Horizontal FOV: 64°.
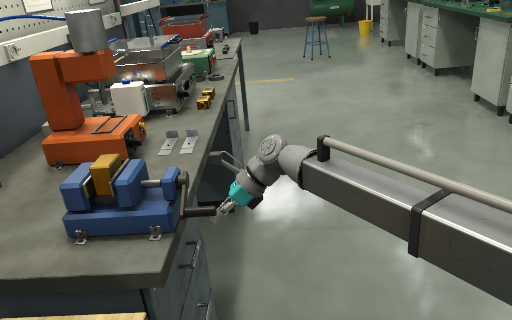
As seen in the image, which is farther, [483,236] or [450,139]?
[450,139]

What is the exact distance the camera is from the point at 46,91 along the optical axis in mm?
1247

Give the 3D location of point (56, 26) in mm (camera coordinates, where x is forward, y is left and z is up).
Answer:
(1836, 893, 598)

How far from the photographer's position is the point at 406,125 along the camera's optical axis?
3.65 metres

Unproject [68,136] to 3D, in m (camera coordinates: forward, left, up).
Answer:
(1.261, 0.576, 0.072)

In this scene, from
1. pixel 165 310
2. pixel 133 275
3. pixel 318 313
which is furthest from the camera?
pixel 318 313

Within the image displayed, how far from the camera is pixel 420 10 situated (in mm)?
5349

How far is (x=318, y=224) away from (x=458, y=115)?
2.19 meters

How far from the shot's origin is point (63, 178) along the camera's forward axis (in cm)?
119.9

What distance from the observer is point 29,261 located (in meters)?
0.84

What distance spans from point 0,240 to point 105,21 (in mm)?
1711

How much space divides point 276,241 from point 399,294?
0.70 m

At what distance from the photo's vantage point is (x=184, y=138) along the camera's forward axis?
1.41m

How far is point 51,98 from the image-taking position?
1.26m

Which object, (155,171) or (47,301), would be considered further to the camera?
(155,171)

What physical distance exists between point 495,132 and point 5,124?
3408 millimetres

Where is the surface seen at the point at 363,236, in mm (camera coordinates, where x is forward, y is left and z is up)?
(2224, -583, -415)

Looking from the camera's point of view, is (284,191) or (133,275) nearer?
(133,275)

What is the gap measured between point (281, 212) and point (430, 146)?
145.0 cm

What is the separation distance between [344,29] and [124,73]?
855.1cm

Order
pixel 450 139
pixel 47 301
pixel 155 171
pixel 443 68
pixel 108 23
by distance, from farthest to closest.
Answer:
pixel 443 68 > pixel 450 139 > pixel 108 23 > pixel 155 171 > pixel 47 301

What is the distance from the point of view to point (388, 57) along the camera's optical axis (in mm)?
6264

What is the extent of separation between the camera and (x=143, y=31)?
964.9 centimetres
